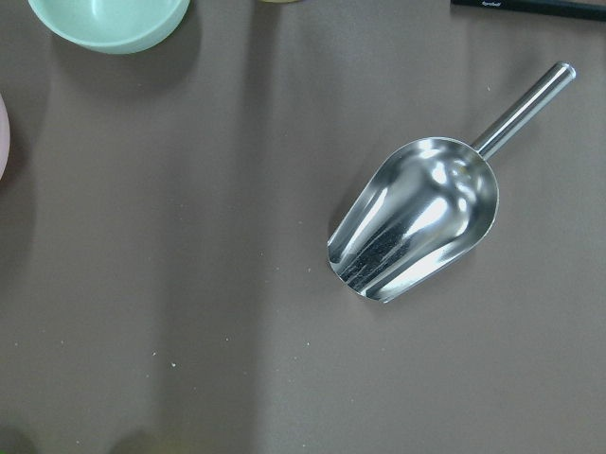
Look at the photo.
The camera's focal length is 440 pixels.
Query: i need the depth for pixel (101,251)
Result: From the lens, pixel (101,251) is about 38 centimeters away.
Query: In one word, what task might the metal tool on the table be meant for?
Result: Scooping
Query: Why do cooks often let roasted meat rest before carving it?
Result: Resting helps the meat hold on to its juices when it is cut.
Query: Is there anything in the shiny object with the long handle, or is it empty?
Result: It is empty
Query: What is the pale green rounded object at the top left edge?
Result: A bowl
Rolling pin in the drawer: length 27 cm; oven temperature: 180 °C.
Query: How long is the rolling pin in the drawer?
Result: The rolling pin in the drawer is 27 cm long.
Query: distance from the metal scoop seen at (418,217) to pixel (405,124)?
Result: The metal scoop seen at (418,217) and pixel (405,124) are 9 centimeters apart.
